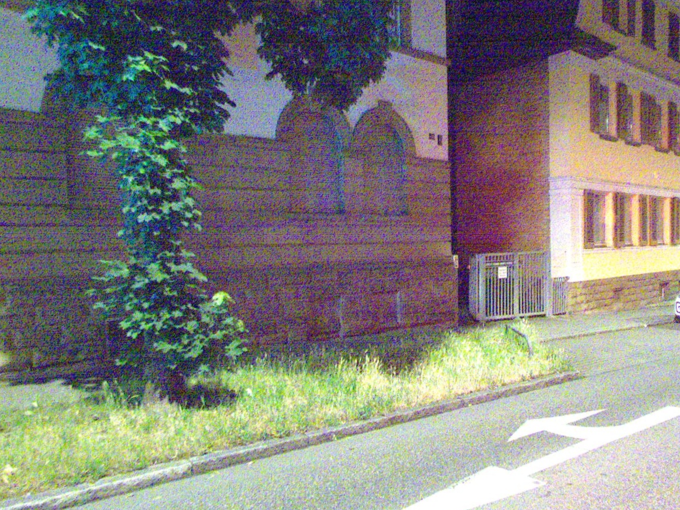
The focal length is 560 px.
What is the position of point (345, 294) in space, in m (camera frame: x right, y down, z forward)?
(0.10, 0.65, 9.67)

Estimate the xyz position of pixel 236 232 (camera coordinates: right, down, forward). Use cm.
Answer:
(-154, -33, 843)

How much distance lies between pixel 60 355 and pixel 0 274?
3.73ft

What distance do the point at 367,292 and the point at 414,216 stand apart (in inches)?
72.5

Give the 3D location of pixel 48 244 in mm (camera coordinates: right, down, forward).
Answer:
(-3514, -126, 6902)

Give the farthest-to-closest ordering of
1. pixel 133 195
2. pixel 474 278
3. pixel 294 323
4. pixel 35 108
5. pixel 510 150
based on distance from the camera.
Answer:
1. pixel 510 150
2. pixel 474 278
3. pixel 294 323
4. pixel 35 108
5. pixel 133 195

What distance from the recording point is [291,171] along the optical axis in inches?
362

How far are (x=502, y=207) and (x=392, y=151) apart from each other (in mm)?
6672

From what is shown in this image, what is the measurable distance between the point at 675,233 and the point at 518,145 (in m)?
7.16

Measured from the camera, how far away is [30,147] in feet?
22.3

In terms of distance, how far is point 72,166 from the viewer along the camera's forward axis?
23.7 ft

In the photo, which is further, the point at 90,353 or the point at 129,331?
the point at 90,353

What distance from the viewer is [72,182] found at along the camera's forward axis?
285 inches

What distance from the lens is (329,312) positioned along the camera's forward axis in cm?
955

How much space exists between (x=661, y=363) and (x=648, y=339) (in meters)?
2.67

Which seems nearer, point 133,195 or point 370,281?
point 133,195

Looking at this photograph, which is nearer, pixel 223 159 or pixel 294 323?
pixel 223 159

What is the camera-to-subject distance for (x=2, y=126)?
661 cm

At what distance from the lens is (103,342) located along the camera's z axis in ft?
23.4

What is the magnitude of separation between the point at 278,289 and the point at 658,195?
1427 centimetres

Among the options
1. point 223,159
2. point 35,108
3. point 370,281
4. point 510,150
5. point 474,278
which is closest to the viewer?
point 35,108

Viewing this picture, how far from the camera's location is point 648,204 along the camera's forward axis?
17.0m

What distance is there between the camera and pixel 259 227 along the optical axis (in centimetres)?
867
